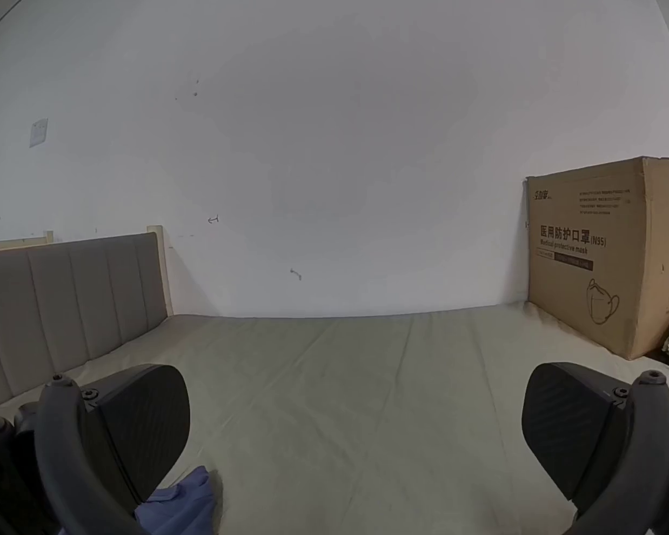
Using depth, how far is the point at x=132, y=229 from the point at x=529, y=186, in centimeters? approx. 171.5 centimeters
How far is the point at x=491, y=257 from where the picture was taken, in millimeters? approx. 1083 millimeters
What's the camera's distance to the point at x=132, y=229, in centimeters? approx. 121.9 centimeters
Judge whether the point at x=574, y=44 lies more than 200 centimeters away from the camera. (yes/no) no
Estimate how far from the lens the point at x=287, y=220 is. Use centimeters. approx. 113.6 centimeters
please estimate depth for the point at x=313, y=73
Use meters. approx. 1.018 meters
